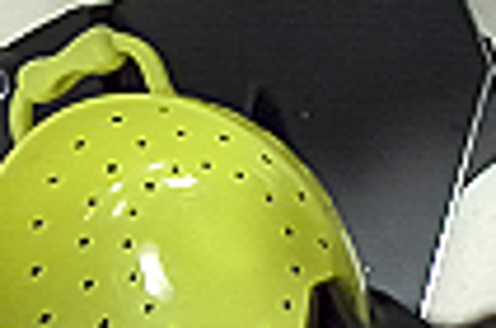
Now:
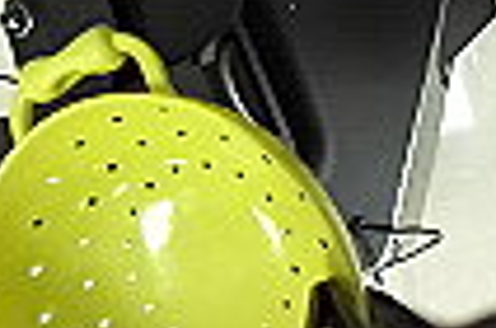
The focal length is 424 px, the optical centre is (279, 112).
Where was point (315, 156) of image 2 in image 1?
hidden
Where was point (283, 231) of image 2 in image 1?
moved
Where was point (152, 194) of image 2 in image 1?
moved
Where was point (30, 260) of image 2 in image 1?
moved
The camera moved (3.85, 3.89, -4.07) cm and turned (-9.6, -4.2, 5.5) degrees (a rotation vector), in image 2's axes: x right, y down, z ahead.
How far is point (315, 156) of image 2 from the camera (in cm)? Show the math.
In image 1: hidden, so can't triangulate
Depth by eye ~ 44.8 cm
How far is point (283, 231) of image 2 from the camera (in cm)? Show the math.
In image 1: it moved, so can't triangulate
Depth by eye ~ 14.5 cm
